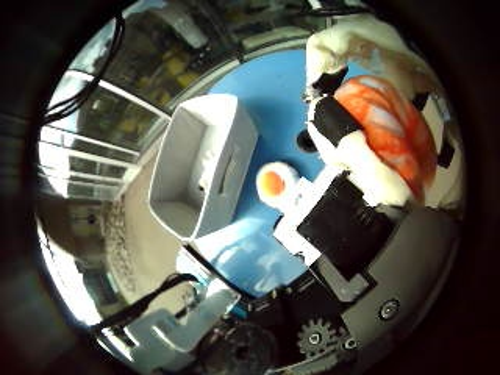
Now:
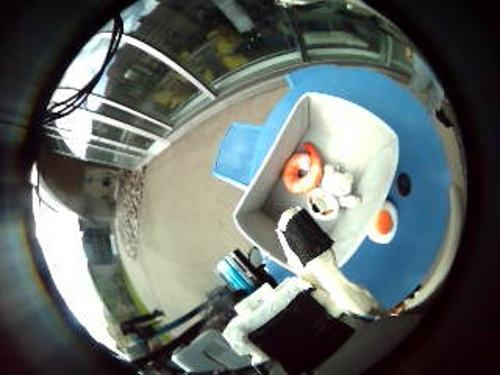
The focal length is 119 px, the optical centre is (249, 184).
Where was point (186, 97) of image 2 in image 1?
[147, 122]
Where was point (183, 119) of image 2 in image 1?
[148, 142]
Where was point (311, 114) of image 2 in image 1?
[197, 117]
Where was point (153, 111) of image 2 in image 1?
[122, 140]
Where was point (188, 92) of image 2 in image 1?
[148, 118]
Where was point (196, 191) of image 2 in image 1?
hidden
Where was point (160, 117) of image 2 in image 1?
[128, 145]
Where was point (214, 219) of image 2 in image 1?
hidden
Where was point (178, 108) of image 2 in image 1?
[144, 132]
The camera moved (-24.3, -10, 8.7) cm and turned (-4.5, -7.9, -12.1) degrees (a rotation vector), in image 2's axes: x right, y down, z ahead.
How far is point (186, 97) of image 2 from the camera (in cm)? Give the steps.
In image 1: (147, 122)
Lens distortion: too large to triangulate
Depth ~ 145.8 cm
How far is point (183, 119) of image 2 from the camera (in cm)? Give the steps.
In image 1: (148, 142)
Lens distortion: too large to triangulate
Depth ~ 168.6 cm
